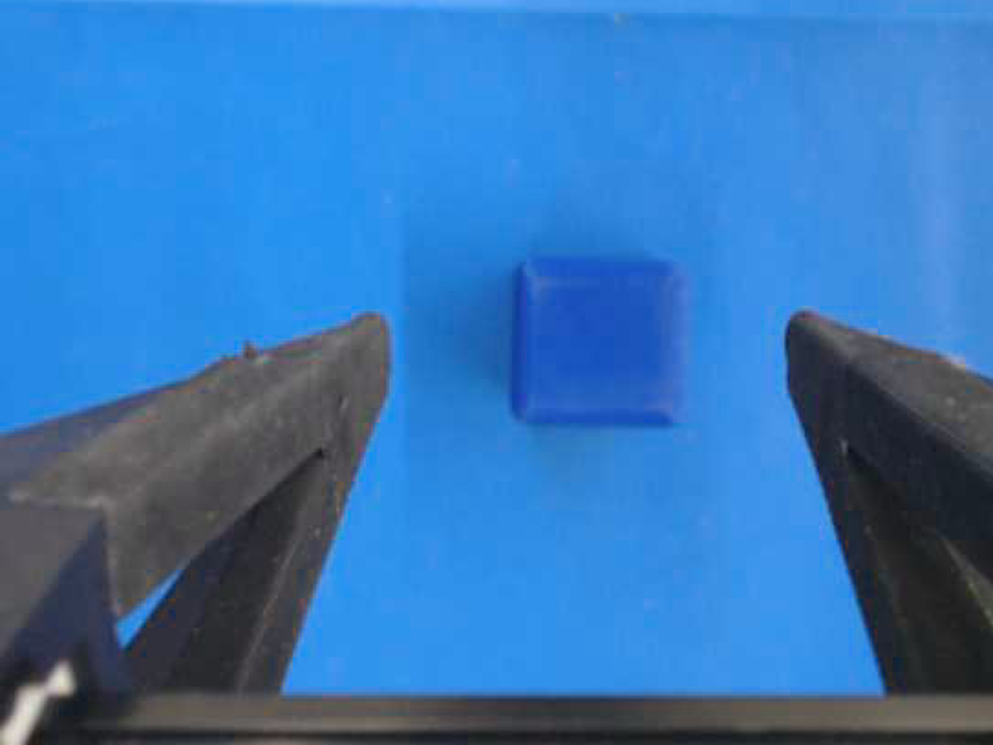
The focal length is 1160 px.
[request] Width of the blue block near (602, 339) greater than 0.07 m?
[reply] no
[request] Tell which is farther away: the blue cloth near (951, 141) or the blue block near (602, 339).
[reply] the blue cloth
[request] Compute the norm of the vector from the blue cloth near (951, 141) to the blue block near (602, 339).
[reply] 11.2 cm
